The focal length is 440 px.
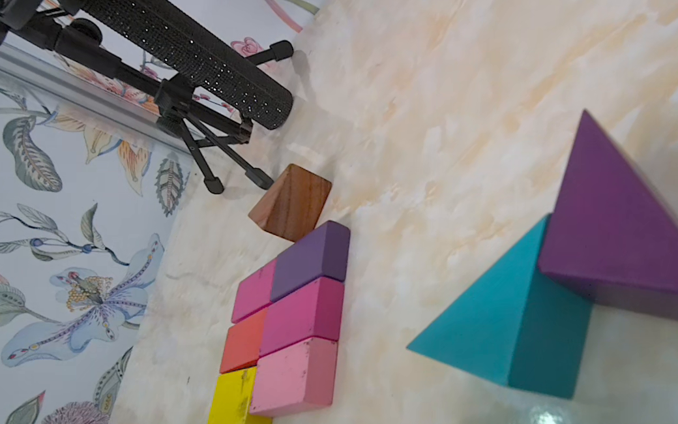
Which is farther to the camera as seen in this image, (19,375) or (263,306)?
(19,375)

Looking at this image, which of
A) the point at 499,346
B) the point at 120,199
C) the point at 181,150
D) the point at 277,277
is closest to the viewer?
the point at 499,346

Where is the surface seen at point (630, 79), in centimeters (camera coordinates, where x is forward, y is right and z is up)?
(12.8, 9.3, 4.0)

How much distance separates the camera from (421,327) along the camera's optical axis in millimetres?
172

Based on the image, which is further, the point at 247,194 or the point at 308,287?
the point at 247,194

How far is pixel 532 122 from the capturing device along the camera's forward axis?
15.9 centimetres

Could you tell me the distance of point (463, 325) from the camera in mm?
112

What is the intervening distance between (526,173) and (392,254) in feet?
0.26

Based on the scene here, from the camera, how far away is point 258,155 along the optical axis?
1.537ft

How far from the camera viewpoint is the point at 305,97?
0.41 m

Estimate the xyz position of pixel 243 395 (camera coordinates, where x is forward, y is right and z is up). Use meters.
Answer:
(0.259, -0.052, -0.098)

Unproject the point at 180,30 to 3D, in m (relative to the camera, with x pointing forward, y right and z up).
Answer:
(0.380, -0.113, 0.125)

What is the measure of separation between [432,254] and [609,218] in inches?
3.89

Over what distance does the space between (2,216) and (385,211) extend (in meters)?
0.68

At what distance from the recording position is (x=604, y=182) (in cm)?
9.1

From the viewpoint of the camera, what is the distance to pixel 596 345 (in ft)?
0.35

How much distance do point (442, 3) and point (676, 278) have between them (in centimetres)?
22.1

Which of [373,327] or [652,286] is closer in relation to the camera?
[652,286]

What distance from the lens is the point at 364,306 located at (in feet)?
0.69

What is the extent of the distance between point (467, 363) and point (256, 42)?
0.57m

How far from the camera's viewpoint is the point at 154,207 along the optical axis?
32.38 inches

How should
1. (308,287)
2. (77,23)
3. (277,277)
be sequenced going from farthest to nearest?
(77,23) > (277,277) > (308,287)

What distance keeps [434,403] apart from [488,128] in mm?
106
